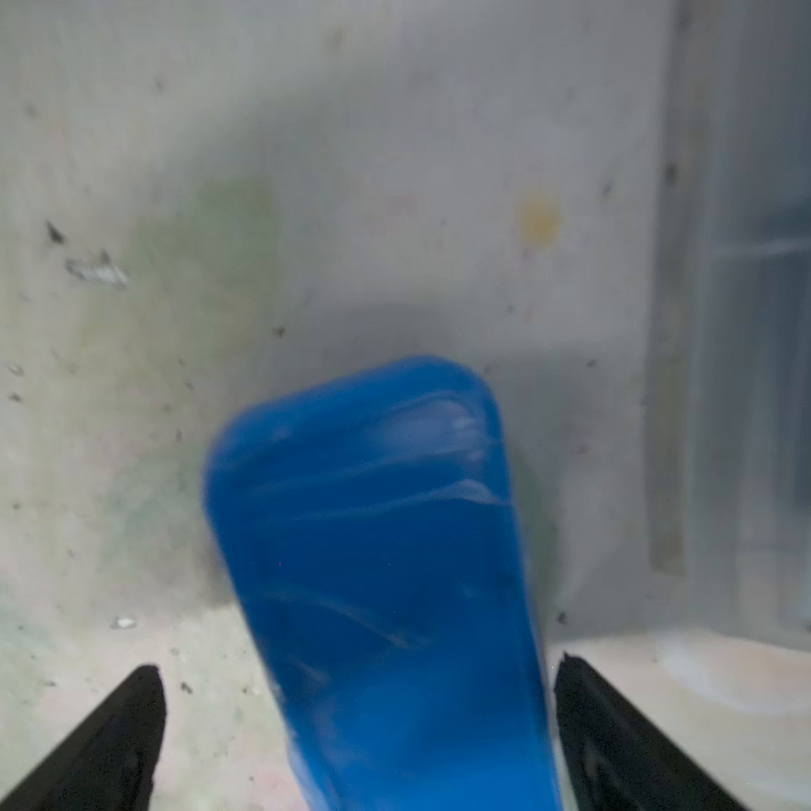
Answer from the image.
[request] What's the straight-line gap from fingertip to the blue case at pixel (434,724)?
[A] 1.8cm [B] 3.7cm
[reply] A
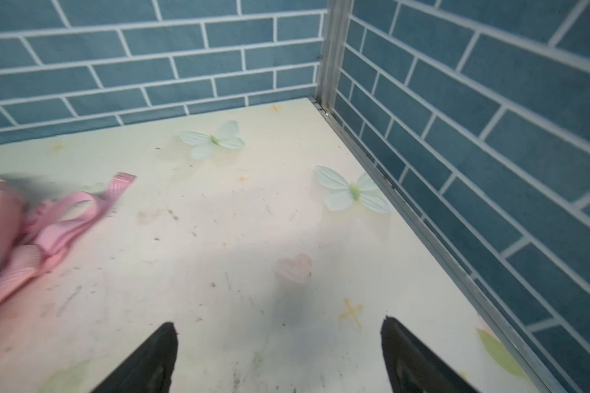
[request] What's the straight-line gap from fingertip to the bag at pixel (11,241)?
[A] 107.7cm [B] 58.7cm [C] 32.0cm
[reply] C
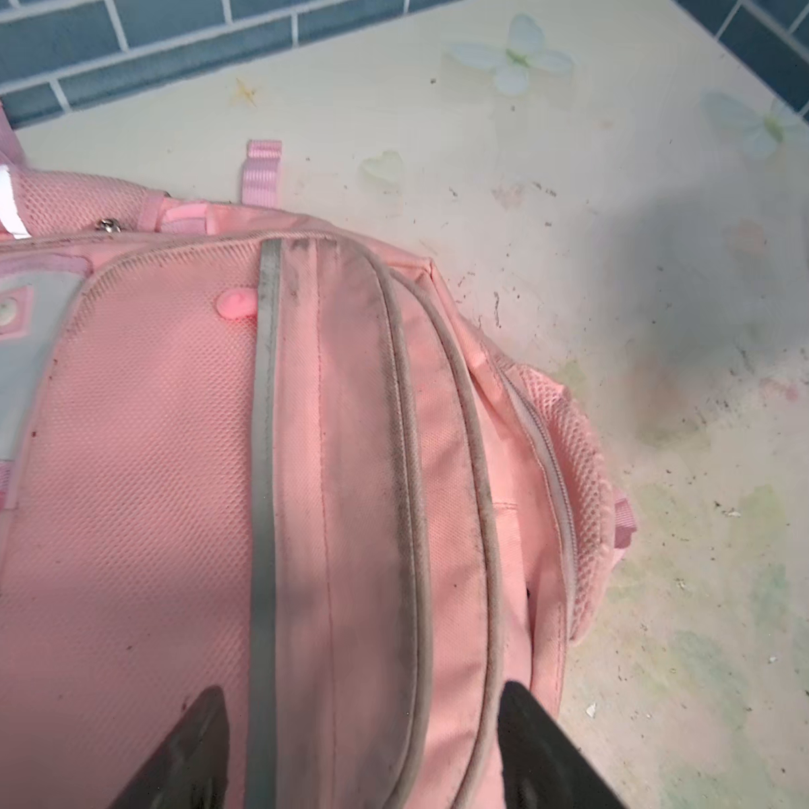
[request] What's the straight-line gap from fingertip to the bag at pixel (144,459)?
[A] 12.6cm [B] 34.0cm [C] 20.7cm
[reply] A
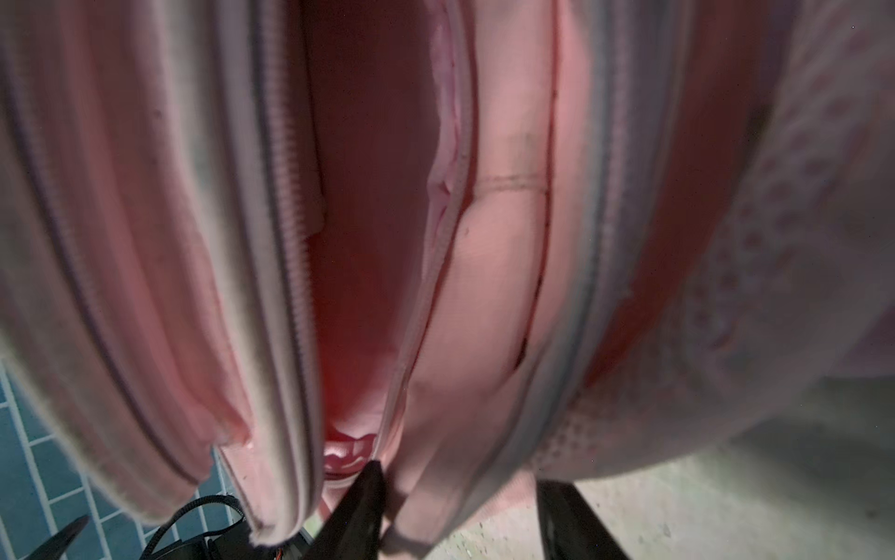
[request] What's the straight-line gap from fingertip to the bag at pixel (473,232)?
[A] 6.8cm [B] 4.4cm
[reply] A
